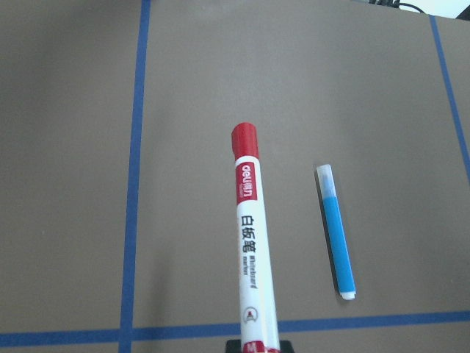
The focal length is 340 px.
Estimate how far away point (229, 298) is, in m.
0.293
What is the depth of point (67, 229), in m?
0.288
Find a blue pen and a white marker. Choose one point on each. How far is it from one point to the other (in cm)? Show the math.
Blue pen: at (346, 287), depth ~ 30.8 cm
White marker: at (258, 321), depth ~ 14.1 cm
Offset in the image plane ~ 9.9 cm
Depth offset = 30.8 - 14.1 = 16.7 cm
Total distance = sqrt(offset in the image plane**2 + depth offset**2) = sqrt(9.9**2 + 16.7**2) = 19.4 cm
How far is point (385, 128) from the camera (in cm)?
40.0
